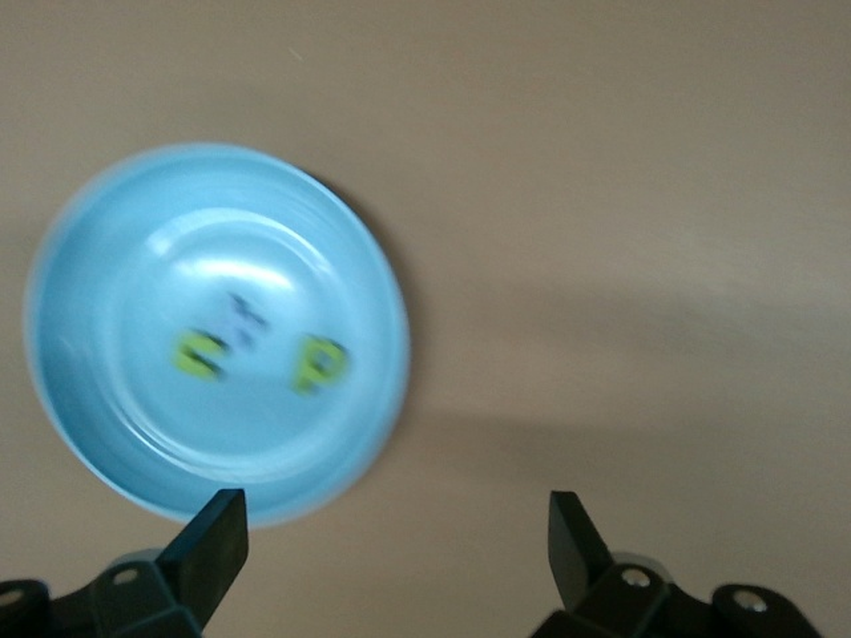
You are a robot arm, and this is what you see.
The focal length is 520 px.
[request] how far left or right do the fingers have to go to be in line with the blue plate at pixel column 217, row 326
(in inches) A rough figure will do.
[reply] 4 left
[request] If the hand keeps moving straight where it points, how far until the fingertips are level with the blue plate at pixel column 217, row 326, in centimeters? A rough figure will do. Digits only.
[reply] 13
